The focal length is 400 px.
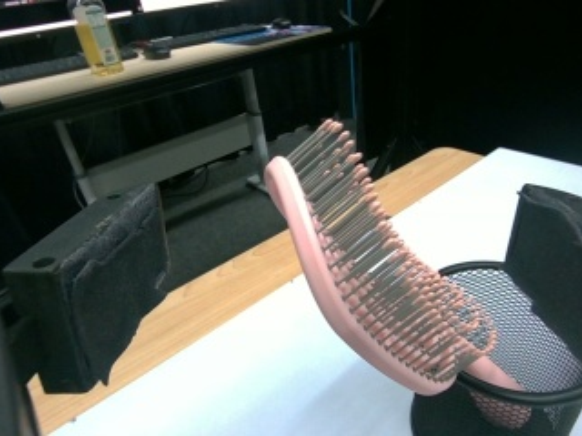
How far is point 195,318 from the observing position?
1.195 feet

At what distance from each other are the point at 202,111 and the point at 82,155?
606 millimetres

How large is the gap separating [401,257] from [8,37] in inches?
58.08

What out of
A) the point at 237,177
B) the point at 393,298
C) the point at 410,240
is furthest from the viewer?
the point at 237,177

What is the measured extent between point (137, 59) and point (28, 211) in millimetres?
685

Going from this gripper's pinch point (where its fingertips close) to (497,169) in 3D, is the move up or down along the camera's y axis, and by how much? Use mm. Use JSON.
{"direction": "up", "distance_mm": 71}

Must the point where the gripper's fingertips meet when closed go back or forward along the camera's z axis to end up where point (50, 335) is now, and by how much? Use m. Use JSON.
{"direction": "back", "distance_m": 0.044}

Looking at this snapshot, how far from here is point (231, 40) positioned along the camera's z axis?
1.320 metres

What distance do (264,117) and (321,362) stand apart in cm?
214.1

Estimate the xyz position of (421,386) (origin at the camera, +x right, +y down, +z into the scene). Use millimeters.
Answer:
(45, 59, 135)

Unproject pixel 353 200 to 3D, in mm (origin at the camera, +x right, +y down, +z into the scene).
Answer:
(18, -5, 113)

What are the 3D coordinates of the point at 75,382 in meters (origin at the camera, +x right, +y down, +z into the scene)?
(-0.038, 0.029, 0.070)

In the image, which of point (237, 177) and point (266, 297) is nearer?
point (266, 297)

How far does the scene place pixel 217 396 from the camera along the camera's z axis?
0.936ft

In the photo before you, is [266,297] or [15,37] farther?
[15,37]

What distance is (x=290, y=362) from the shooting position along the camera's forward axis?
302 mm

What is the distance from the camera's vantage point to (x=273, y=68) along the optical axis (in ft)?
7.275

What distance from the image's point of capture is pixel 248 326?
1.113 feet

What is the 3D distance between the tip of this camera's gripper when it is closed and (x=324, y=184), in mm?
18

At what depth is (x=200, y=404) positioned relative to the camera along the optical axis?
282mm

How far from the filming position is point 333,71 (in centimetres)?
243.7

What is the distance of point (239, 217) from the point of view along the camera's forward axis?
1778mm

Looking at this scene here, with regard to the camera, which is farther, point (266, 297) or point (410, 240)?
point (410, 240)

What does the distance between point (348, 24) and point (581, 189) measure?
6.324 ft

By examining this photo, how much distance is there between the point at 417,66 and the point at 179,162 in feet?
3.340

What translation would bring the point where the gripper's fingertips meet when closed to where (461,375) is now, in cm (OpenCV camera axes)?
(5.8, 6.2, 5.5)

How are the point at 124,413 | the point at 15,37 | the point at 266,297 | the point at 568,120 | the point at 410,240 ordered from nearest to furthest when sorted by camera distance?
the point at 124,413 → the point at 266,297 → the point at 410,240 → the point at 568,120 → the point at 15,37
